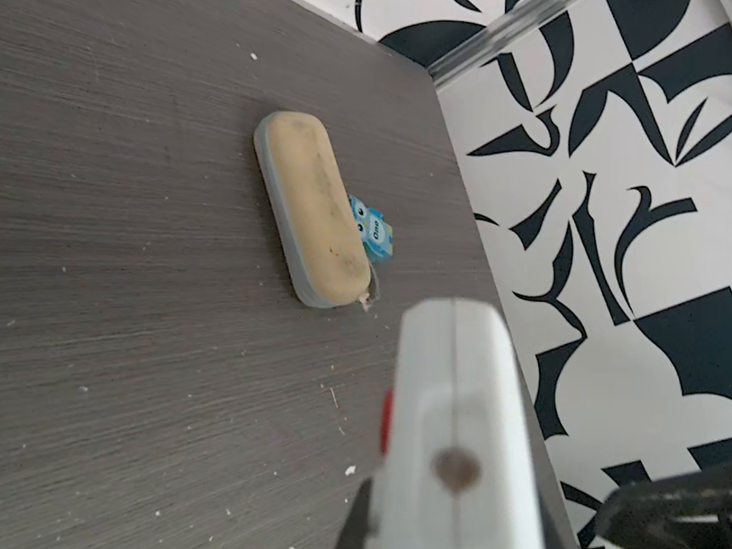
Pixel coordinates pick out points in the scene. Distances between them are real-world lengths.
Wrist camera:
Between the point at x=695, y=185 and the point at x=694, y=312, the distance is 160 millimeters.
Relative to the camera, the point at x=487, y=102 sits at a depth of 920 millimeters.
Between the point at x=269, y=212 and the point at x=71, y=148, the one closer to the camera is the point at x=71, y=148.
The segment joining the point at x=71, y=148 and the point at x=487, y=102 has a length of 674 millimeters.
